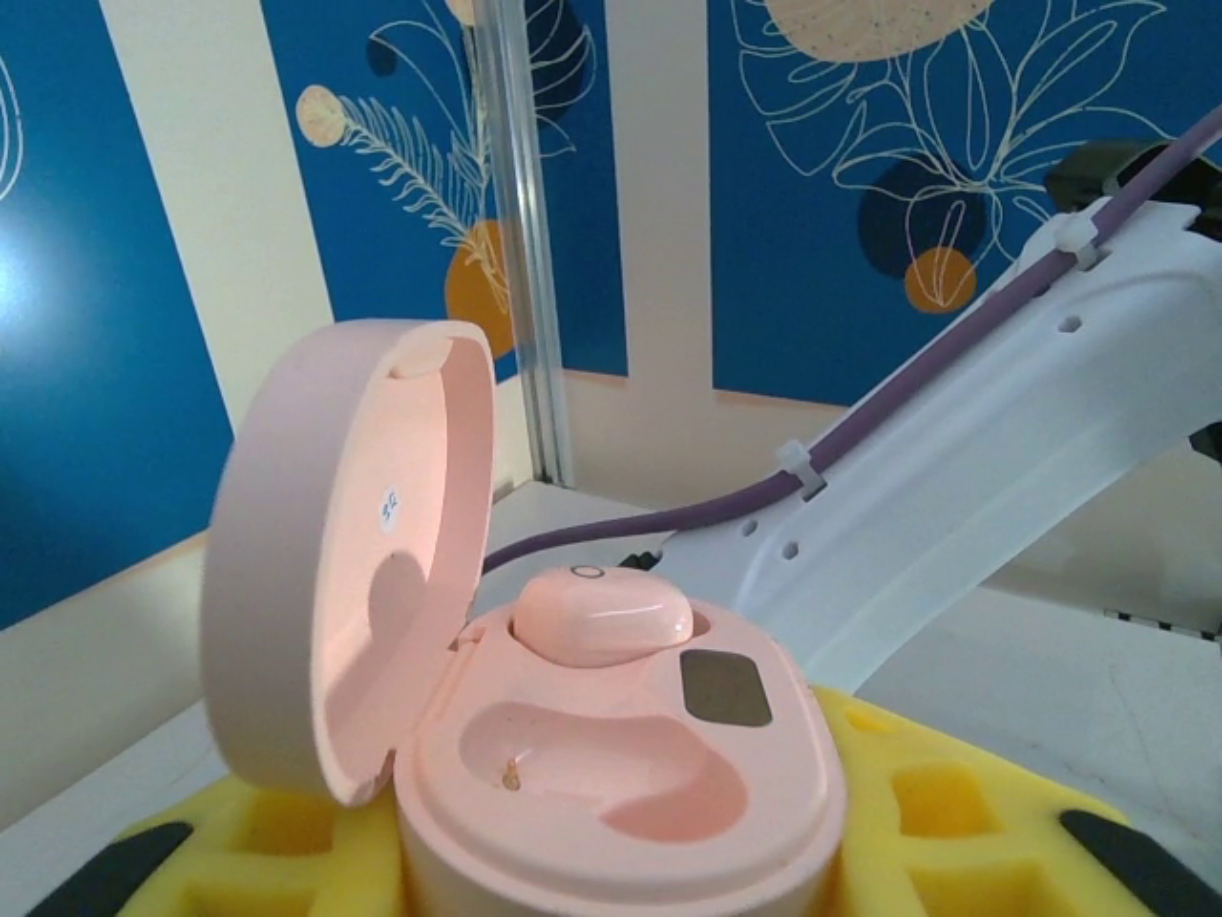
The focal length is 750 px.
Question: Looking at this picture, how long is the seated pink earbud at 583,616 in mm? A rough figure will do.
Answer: 21

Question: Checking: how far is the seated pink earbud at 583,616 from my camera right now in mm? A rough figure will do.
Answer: 84

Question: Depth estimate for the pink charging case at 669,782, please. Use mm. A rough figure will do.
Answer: 67

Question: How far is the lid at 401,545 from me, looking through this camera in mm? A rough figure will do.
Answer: 89

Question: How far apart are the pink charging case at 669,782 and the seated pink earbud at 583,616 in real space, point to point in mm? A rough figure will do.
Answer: 22

